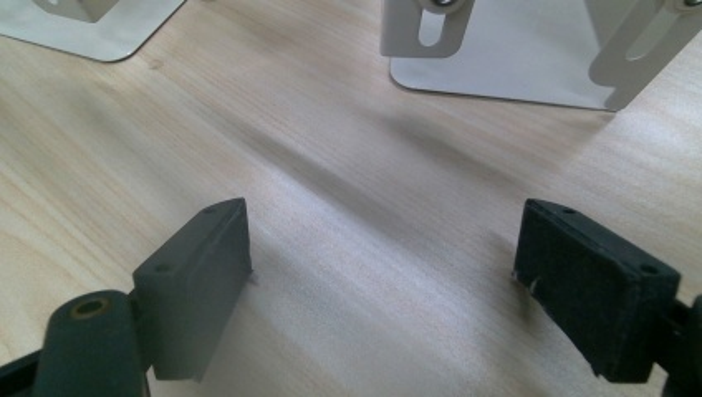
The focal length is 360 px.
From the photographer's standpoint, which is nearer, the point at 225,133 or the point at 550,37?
the point at 225,133

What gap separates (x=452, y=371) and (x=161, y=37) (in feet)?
0.555

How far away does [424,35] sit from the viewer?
4.44 inches

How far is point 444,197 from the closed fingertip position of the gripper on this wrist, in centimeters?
2.3

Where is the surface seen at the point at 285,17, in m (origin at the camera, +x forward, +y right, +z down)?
(0.161, -0.029, -0.081)

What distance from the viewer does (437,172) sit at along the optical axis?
0.393 ft

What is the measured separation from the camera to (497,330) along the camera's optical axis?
96 millimetres

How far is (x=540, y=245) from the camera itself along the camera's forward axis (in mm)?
80

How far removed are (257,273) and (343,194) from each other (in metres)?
0.036

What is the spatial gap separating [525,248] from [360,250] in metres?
0.045

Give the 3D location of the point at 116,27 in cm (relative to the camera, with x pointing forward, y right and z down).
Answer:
(15.6, -10.2, -7.5)

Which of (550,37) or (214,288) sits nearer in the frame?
(214,288)

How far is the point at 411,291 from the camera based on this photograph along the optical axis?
101 mm

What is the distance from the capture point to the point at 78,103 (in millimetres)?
136

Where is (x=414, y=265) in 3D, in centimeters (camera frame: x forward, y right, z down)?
(10.5, 1.9, 2.0)

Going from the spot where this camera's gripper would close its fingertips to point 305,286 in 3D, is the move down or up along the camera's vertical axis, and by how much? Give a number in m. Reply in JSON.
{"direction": "down", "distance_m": 0.019}

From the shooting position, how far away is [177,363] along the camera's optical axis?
62 millimetres

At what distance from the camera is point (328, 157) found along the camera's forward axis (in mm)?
123

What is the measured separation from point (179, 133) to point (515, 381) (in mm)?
130

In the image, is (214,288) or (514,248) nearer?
(214,288)

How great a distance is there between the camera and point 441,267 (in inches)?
4.10

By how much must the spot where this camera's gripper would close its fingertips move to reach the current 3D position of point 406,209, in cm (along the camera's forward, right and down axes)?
(0.1, 0.9, -0.3)

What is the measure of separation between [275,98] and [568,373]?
12.6 centimetres

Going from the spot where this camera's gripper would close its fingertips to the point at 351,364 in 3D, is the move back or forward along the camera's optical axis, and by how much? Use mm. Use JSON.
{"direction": "back", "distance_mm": 20}

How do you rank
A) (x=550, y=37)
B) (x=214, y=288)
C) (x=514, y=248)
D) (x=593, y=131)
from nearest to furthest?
(x=214, y=288)
(x=514, y=248)
(x=593, y=131)
(x=550, y=37)

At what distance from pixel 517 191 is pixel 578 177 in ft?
0.073

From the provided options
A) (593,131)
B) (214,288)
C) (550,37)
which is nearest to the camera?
(214,288)
